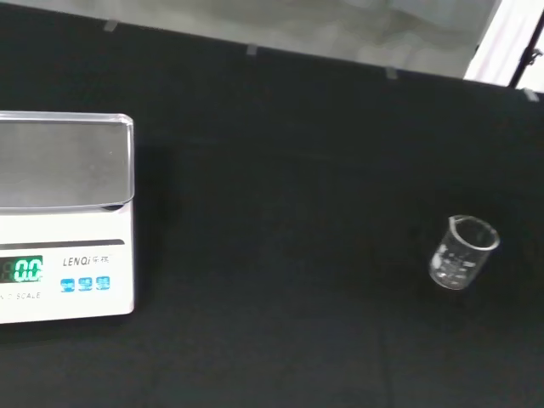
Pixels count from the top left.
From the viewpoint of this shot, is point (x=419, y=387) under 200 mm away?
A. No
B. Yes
A.
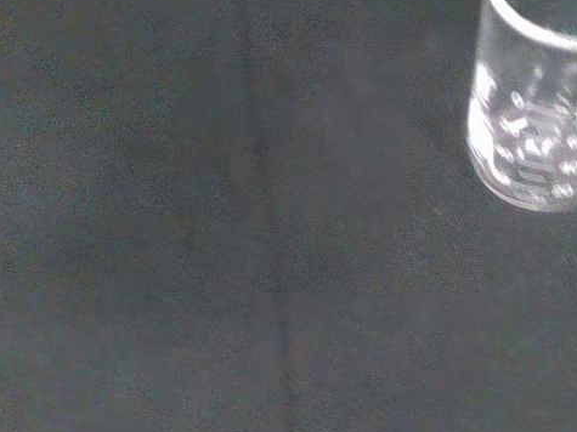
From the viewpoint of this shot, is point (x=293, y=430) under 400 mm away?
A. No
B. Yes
B.
